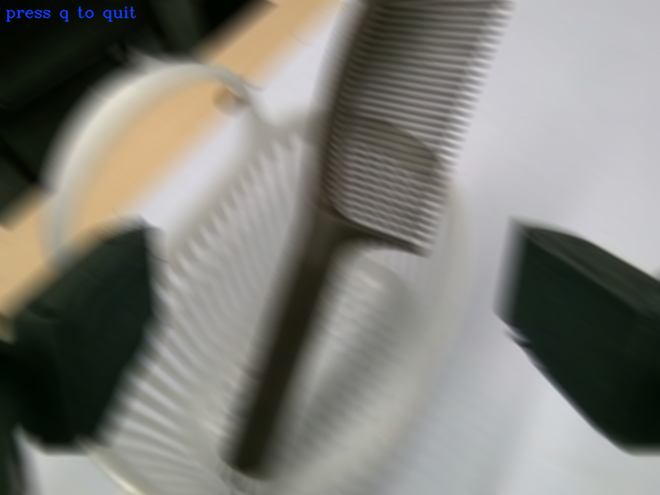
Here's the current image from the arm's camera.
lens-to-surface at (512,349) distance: 0.21 m
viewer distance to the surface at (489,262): 0.24 m
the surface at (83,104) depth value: 1.41 m
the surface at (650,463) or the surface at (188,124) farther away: The surface at (188,124)
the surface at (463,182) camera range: 0.27 m
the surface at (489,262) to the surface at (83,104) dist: 1.54 m
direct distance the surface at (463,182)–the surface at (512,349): 0.10 m
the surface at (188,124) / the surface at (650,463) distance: 0.34 m
